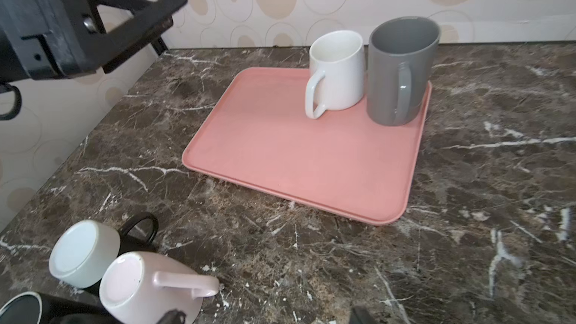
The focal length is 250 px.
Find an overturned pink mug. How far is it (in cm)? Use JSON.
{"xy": [135, 290], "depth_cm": 24.8}
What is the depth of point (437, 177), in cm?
32.7
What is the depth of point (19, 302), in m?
0.290
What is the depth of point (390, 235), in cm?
30.5
